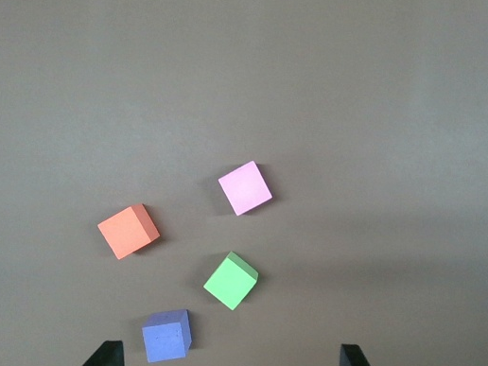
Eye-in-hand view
With the camera turned upside down around its lens axis, which side of the orange block near (130, 230) would the green block near (235, 277) be on, right or left?
left
A curtain drawn across the picture starting from the left side would cover which first, the orange block near (130, 230) or the green block near (235, 277)?
the orange block
Suppose an object were set at the exact midpoint of the purple block near (167, 336) and the pink block near (245, 187). Would it show up left of the purple block near (167, 336) in the image?
no
